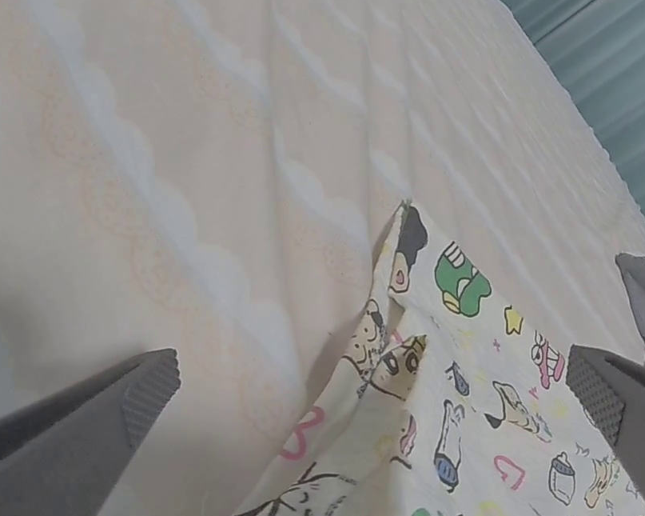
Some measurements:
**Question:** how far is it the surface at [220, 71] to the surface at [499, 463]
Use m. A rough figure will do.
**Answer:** Somewhere around 0.25 m.

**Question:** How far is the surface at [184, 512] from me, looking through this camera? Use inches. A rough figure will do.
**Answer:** Maybe 5 in.

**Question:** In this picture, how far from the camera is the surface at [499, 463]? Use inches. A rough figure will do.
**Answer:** Maybe 8 in.

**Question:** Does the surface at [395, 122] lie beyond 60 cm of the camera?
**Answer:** No

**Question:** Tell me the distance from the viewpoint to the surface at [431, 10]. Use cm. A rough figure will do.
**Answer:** The camera is 48 cm from the surface at [431, 10].

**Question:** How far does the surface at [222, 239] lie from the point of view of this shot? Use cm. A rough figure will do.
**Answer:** It's roughly 16 cm from the lens.

